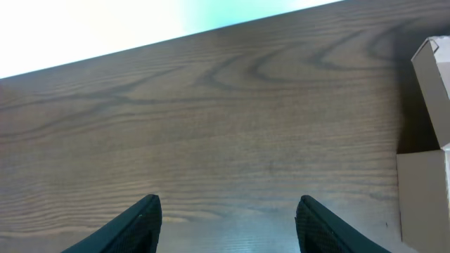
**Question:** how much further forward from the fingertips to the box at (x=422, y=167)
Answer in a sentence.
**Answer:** Moving straight along its axis, the tool tip reaches the level of the box at (x=422, y=167) after 0.17 m.

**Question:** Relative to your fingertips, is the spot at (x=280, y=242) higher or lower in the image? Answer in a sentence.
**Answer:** The spot at (x=280, y=242) is lower in the image.

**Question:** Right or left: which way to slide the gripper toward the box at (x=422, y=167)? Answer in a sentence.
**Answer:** From the hand's current position, the box at (x=422, y=167) is to the right.

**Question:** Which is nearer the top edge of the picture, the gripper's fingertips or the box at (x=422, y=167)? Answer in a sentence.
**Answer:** The box at (x=422, y=167) is nearer the top of the picture than the gripper's fingertips.

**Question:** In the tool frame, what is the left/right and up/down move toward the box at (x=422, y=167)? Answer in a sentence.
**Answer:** The alignment correction needed for the box at (x=422, y=167) in the end effector's frame is 0.26 m to the right and 0.11 m down.

